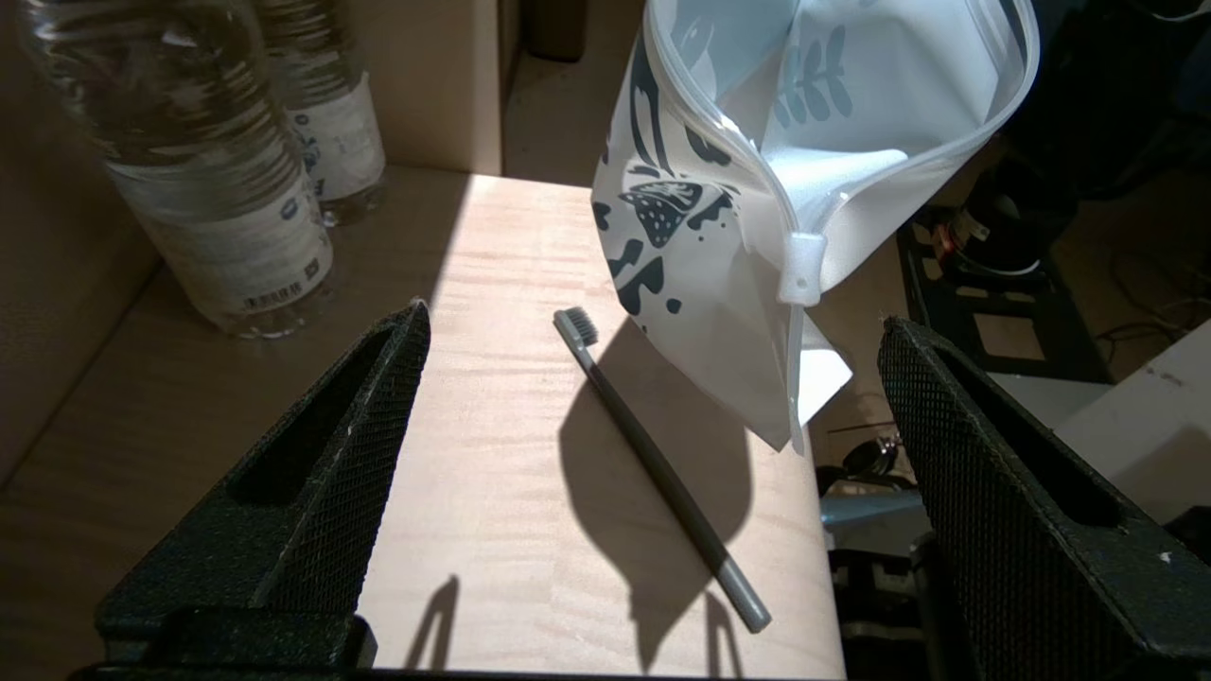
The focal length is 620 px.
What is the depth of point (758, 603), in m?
0.24
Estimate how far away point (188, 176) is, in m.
0.22
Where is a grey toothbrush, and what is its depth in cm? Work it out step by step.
Location: (573, 323)
Opposite edges: (565, 310), (763, 627)
Apparent size = √((763 - 565)² + (627 - 310)²) = 374 px
Actual size ≈ 17.6 cm
Depth = focal length · actual size / apparent size = 620 · 17.6 / 374 = 29.2 cm
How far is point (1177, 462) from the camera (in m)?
0.31
